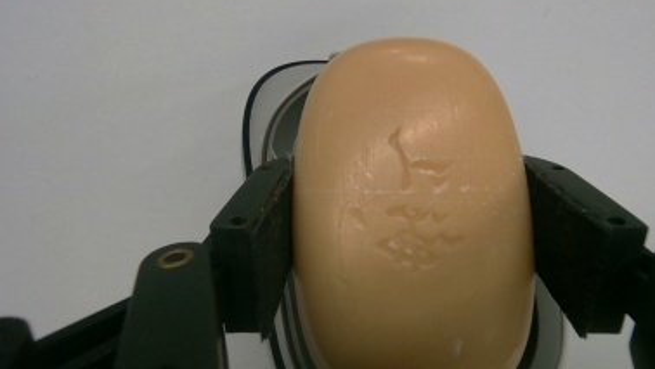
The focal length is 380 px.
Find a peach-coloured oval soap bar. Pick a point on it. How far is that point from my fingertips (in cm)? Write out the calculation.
Where the fingertips would meet: at (399, 186), depth ≈ 11.4 cm
Peach-coloured oval soap bar: at (415, 243), depth ≈ 7.6 cm
Ahead = object depth - fingertip depth = 7.6 - 11.4 = -3.8 cm
Right of the fingertips ≈ 0.0 cm
Down from the fingertips ≈ 0.9 cm
Distance = √(ahead² + right² + down²) = √((-3.8)² + 0.0² + 0.9²) = 3.9 cm
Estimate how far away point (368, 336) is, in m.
0.074
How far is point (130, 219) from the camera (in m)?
0.170
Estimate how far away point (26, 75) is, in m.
0.200
